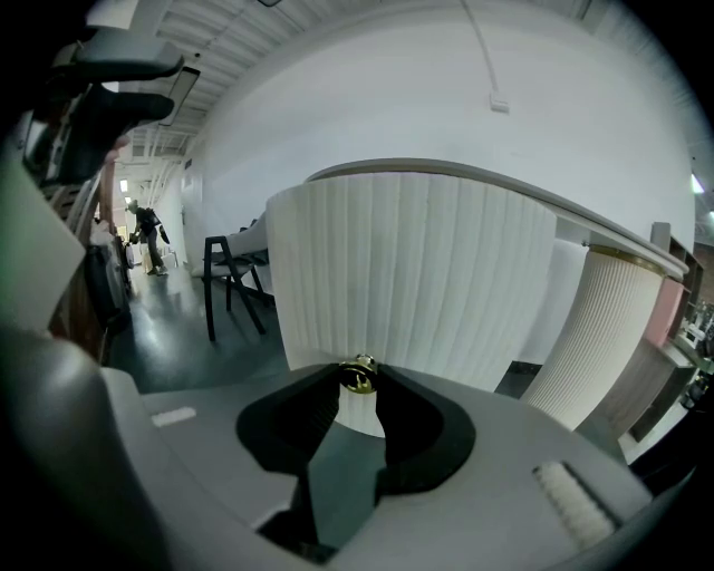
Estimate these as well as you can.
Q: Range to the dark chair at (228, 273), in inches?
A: 32.1
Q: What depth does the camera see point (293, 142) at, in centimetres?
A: 86.6
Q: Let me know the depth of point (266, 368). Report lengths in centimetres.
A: 74.9
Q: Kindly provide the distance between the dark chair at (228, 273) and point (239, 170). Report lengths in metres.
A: 1.072
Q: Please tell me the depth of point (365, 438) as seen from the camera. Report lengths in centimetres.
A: 49.0
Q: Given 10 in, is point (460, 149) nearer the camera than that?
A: No.
